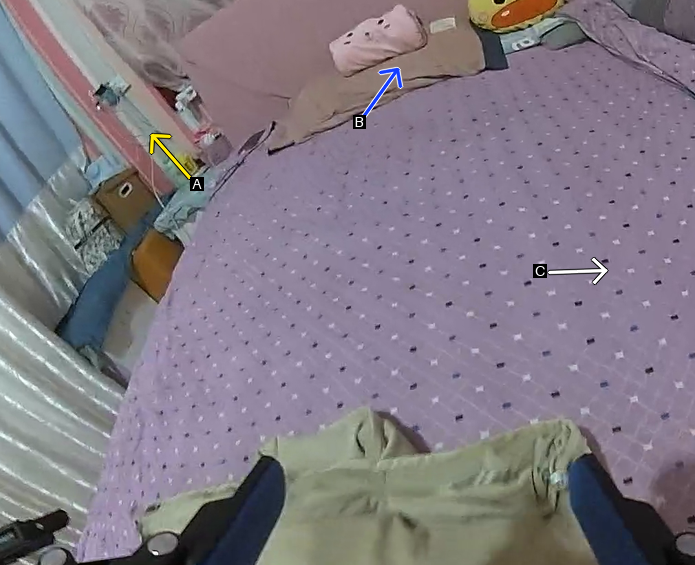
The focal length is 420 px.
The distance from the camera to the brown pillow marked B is 118.5cm.
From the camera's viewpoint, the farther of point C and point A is point A.
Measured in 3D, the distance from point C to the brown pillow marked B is 100.1cm.
